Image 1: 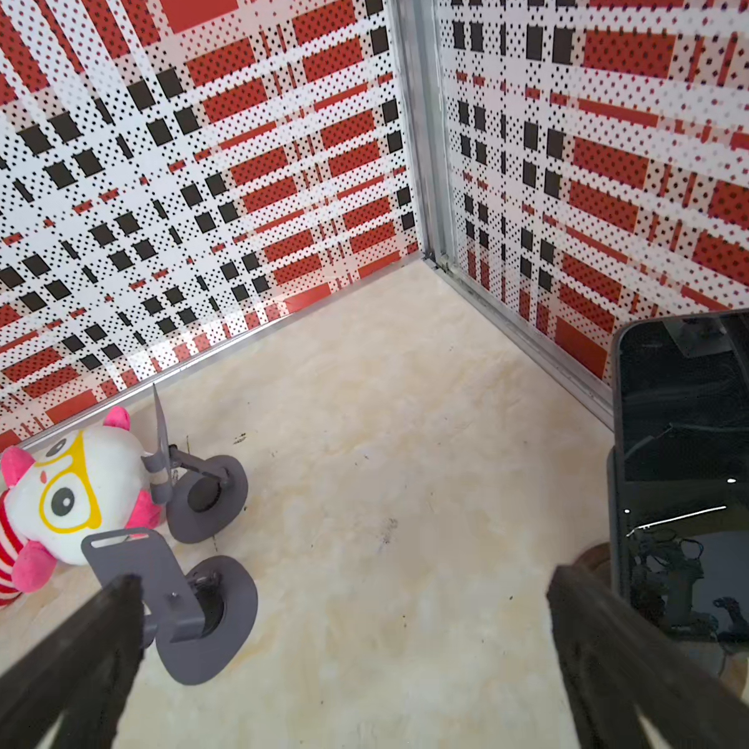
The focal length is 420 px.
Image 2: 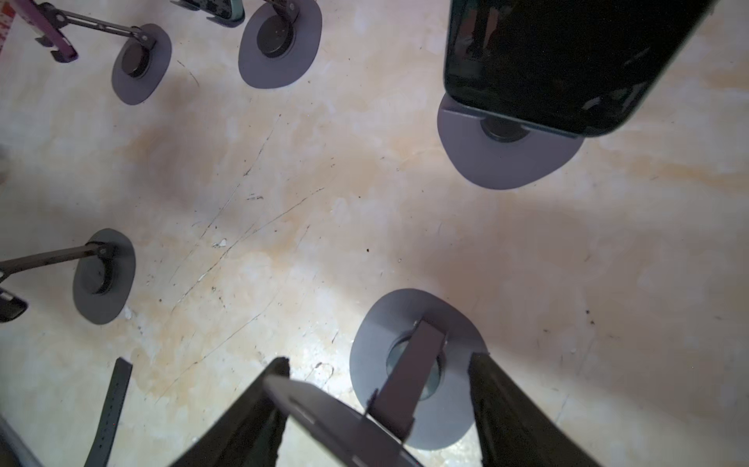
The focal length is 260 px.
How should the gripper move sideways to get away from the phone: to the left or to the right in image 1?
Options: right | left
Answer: left
